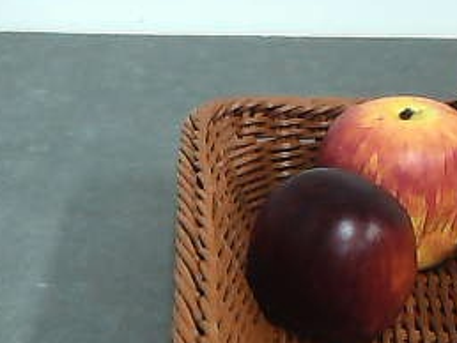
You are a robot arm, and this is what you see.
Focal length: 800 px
If this picture were projected onto a translucent screen, which side would the dark red-purple round fruit at (332, 257) be on for someone watching from behind it: right or left? Left.
Which of the dark red-purple round fruit at (332, 257) or the red apple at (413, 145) would a right-to-left scan of the image pass over first? The red apple.
In OpenGL-style texture coordinates with v = 0 at the bottom of the image, which has the greater v, the dark red-purple round fruit at (332, 257) or the red apple? The red apple.
In top-left-origin pixel coordinates, would checking whether the y of the dark red-purple round fruit at (332, 257) exceeds the y of the red apple return true? Yes.
Suppose I mirror this picture across its vertical axis. Would the red apple then appear on the right or left? Left.
